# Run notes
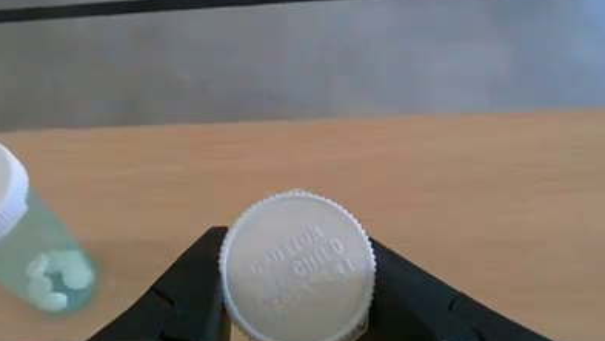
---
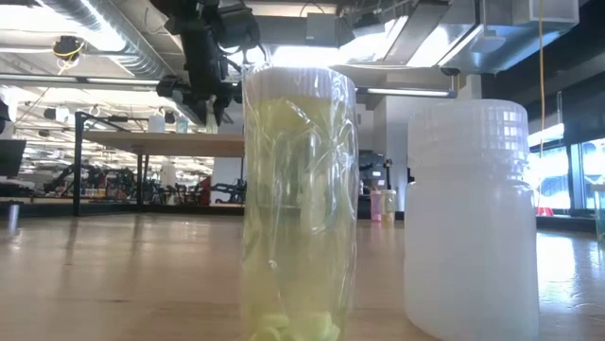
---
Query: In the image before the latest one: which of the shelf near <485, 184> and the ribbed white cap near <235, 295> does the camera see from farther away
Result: The shelf
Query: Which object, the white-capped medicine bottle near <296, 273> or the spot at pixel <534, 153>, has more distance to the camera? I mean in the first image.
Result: The spot at pixel <534, 153>
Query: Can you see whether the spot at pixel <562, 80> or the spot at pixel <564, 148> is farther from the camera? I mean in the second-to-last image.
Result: The spot at pixel <562, 80>
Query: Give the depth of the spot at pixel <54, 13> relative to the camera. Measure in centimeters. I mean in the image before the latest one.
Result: 169.4 centimeters
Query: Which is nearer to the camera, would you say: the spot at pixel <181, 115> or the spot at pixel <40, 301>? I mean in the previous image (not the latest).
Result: The spot at pixel <40, 301>
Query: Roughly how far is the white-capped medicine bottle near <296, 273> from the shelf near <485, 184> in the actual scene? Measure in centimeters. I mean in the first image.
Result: 11.2 centimeters
